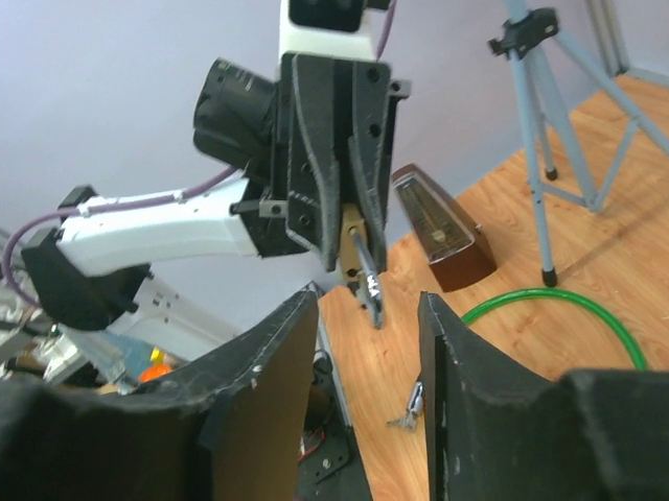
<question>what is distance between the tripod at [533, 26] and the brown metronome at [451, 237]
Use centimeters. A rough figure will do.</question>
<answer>Approximately 30 cm.</answer>
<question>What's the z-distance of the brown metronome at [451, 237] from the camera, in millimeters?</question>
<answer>Approximately 654 mm.</answer>
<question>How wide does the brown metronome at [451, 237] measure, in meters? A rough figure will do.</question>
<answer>Approximately 0.08 m.</answer>
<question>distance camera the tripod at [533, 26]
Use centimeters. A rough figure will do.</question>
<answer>Approximately 45 cm.</answer>
